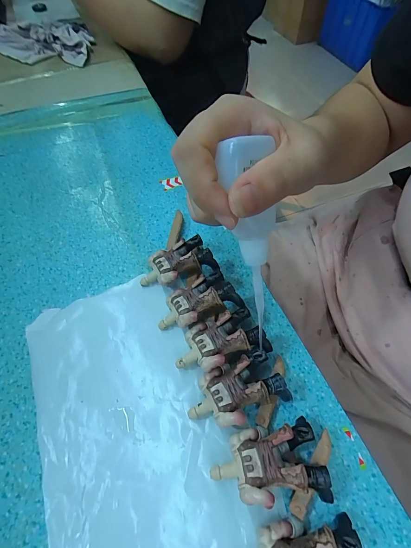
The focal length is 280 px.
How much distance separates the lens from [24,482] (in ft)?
0.523

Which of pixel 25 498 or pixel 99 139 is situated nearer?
pixel 25 498

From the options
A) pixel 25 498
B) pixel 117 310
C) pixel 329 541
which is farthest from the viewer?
pixel 117 310

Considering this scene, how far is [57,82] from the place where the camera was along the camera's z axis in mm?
425

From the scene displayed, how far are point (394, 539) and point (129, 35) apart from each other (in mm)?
611

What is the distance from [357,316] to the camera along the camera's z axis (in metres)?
0.315

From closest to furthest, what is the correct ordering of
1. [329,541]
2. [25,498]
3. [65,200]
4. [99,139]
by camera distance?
[329,541]
[25,498]
[65,200]
[99,139]

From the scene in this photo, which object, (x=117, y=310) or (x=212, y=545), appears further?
(x=117, y=310)

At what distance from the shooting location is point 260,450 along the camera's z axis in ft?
0.503

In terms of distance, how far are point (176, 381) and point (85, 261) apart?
0.428 ft

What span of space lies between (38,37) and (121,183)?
34.2 centimetres

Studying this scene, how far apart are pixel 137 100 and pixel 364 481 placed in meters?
0.455

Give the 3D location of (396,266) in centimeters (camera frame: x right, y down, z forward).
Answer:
(20.8, -0.8, 30.7)

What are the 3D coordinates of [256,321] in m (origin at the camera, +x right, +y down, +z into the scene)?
(0.039, 0.036, 0.216)

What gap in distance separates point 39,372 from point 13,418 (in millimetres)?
29

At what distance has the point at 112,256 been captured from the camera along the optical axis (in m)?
0.246

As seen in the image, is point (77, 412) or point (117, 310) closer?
point (77, 412)

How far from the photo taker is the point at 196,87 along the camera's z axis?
59.1 centimetres

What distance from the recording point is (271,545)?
13.4 centimetres

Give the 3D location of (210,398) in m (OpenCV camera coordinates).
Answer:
(0.003, 0.076, 0.171)

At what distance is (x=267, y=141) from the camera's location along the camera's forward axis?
144mm

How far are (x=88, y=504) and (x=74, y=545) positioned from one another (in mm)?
17

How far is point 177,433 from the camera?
17.2 centimetres
